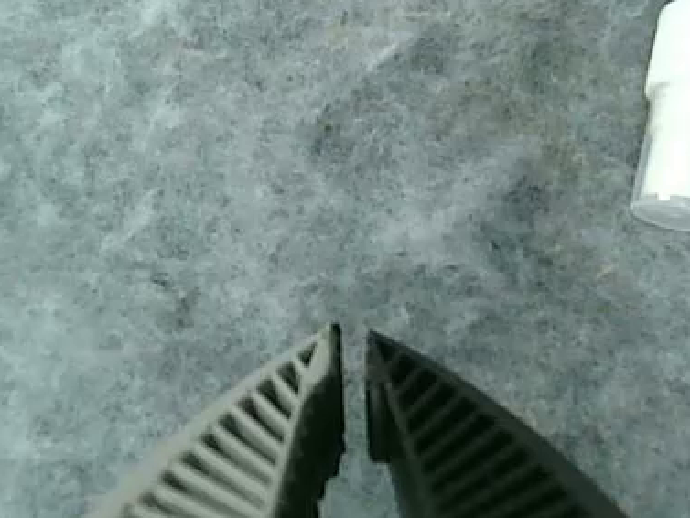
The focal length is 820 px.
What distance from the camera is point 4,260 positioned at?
15.6 cm

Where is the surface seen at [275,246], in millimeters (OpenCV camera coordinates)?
(-13, -2, 154)

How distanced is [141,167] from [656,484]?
0.110 metres

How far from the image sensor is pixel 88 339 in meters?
0.153

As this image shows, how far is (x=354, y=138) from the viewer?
157 mm

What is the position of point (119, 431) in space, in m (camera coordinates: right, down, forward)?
(-0.039, 0.030, 0.150)

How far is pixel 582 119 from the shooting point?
0.516ft

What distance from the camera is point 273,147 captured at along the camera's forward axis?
157 mm

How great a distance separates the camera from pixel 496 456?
0.333ft

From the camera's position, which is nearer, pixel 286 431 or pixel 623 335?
pixel 286 431

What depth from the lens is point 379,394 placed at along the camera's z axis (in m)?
0.121

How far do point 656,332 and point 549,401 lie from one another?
0.024 m

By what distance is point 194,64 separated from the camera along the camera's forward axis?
0.161 m

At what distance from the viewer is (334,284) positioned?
0.500 feet

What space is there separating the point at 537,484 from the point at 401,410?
0.080 feet

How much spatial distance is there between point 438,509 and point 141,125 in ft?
0.318

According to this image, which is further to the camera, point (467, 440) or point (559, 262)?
point (559, 262)

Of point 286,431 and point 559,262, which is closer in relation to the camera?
point 286,431

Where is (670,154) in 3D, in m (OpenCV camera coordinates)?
(0.059, -0.019, 0.146)

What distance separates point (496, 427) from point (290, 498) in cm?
2.8

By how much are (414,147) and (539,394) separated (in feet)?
0.170
